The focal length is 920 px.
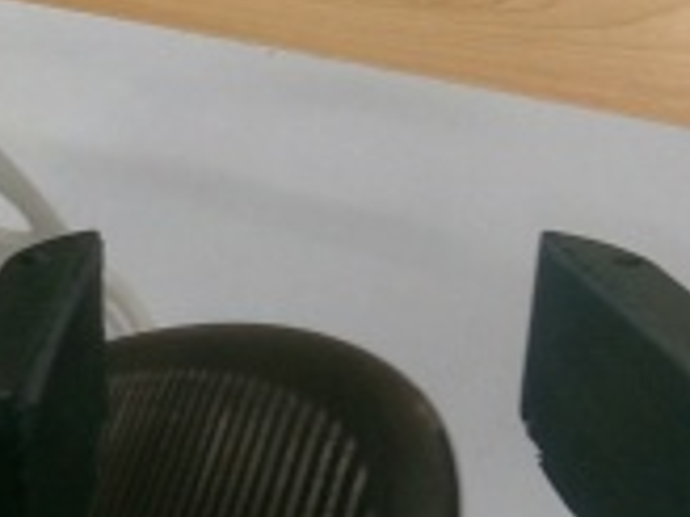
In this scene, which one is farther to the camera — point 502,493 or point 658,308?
point 502,493

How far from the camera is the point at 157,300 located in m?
0.247

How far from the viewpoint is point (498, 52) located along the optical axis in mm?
294

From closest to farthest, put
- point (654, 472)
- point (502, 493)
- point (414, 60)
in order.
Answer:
point (654, 472) → point (502, 493) → point (414, 60)

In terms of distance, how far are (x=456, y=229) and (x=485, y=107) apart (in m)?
0.039

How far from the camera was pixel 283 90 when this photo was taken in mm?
274

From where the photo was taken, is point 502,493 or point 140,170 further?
point 140,170

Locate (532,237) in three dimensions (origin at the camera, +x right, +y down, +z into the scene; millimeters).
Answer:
(46, -5, 239)

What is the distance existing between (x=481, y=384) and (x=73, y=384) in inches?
6.07

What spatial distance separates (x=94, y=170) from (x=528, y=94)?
0.133 m

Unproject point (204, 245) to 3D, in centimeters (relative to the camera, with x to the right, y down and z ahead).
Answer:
(-4.0, -0.4, 25.3)

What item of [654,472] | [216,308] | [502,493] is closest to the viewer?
[654,472]

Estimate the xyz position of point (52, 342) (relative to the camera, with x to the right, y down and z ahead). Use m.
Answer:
(-0.025, 0.007, 0.075)

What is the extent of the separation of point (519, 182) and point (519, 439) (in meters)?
0.069

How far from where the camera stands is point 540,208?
243mm

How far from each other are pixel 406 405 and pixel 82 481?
0.033m

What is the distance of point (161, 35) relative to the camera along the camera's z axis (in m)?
0.292

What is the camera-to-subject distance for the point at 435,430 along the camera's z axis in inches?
3.19

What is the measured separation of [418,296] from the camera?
0.236 metres

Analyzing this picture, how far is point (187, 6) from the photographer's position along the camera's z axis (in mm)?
326

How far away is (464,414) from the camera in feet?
0.722

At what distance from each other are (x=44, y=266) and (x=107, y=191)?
183mm

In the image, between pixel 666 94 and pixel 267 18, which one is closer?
pixel 666 94
